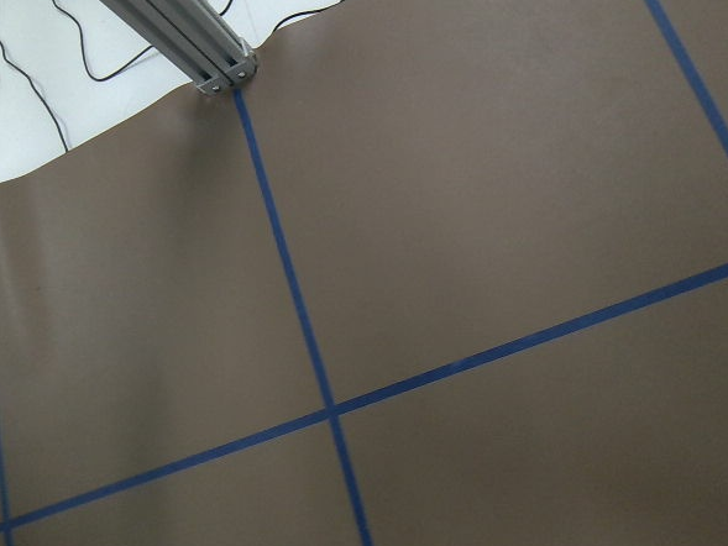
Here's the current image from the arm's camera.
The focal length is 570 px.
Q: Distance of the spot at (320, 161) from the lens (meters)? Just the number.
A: 0.57
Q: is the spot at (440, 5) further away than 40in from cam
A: no
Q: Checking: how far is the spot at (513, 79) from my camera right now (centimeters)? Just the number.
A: 53
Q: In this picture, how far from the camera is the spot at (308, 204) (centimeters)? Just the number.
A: 56
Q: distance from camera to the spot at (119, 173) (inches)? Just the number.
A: 25
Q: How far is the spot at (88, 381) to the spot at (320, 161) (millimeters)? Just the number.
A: 334
